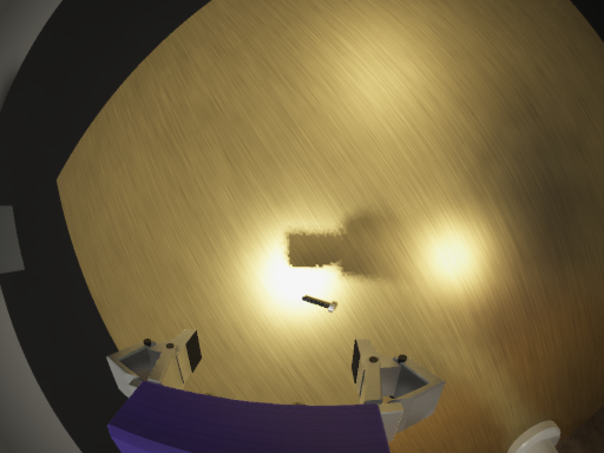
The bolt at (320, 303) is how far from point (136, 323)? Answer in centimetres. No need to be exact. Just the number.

28

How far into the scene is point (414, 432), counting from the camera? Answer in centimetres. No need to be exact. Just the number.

24

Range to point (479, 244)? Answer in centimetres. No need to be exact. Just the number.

22

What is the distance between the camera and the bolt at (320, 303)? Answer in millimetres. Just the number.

256

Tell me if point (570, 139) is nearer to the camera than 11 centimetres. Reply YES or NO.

NO

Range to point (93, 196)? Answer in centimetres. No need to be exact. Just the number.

34

